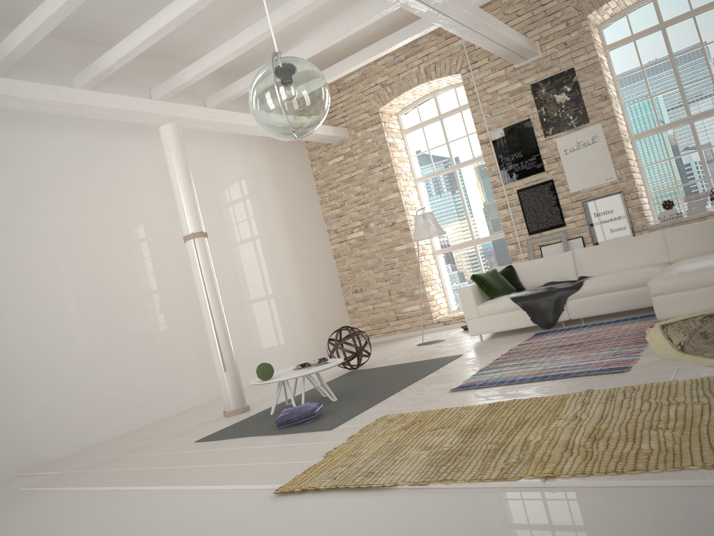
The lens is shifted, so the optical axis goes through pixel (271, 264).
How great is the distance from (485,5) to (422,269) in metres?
4.04

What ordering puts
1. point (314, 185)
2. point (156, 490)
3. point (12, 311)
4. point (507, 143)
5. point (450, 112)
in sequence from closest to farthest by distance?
1. point (156, 490)
2. point (12, 311)
3. point (507, 143)
4. point (450, 112)
5. point (314, 185)

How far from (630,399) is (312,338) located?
678cm

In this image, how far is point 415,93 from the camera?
1011 centimetres

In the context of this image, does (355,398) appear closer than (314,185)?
Yes

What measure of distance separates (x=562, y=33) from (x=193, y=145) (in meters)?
5.29

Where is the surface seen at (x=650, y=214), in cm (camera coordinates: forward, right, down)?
(845, 516, -68)

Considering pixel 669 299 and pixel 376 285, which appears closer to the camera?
pixel 669 299

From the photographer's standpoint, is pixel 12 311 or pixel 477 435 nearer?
pixel 477 435

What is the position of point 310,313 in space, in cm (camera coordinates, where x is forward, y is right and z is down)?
(1015, 64, 80)

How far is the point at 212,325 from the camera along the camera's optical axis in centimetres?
639

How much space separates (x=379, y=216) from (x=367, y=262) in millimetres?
818

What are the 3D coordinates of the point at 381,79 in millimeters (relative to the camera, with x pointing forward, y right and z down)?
(10140, 1801, -3025)

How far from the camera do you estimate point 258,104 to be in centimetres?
367

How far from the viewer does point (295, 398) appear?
6416mm

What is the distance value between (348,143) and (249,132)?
2379 millimetres

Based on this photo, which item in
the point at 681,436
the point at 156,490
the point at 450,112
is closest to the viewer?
the point at 681,436

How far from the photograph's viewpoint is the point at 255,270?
9356 millimetres

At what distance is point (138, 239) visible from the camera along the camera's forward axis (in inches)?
307

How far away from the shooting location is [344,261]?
10933 mm

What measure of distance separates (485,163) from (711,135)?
2793mm

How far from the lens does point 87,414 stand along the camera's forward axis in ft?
22.0

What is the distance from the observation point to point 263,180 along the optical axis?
10032mm
